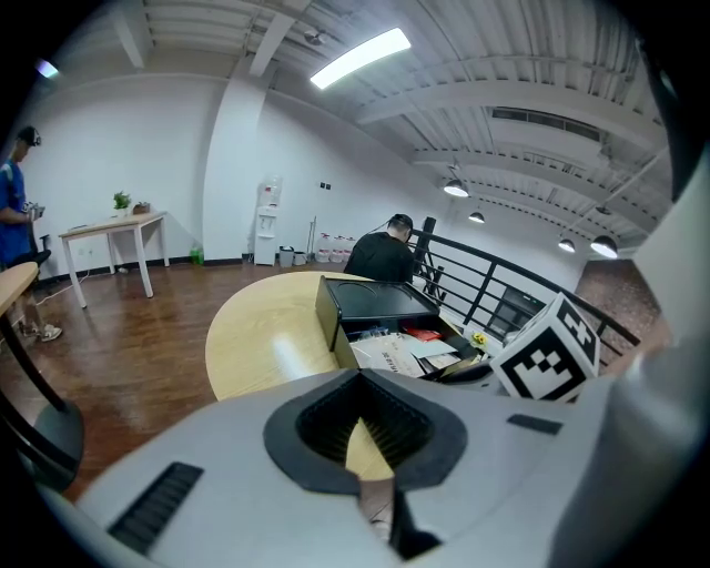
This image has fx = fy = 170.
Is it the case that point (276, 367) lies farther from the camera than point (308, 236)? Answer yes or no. No.
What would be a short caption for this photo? Gripper's fisheye view of a room with tables and two people
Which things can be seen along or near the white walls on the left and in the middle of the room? There is a white-legged table with a potted plant on it, a water dispenser, some bins and several large clear bottles.
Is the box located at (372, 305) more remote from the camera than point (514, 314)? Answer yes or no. No.
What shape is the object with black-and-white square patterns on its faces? It is shaped like a cube.
